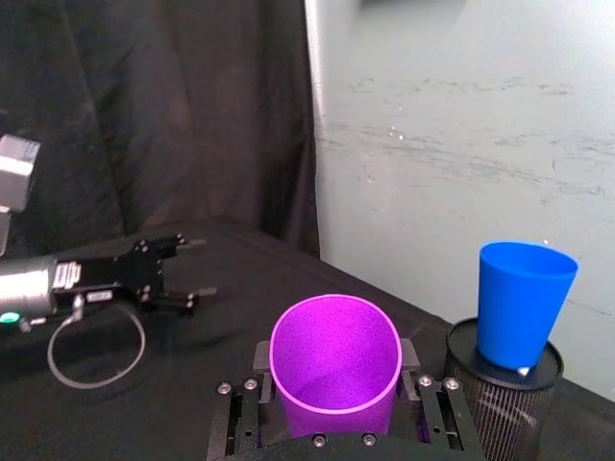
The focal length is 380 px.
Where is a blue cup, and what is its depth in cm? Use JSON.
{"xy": [526, 279], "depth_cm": 24.6}
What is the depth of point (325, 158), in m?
1.027
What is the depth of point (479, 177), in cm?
69.5
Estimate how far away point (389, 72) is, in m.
0.794
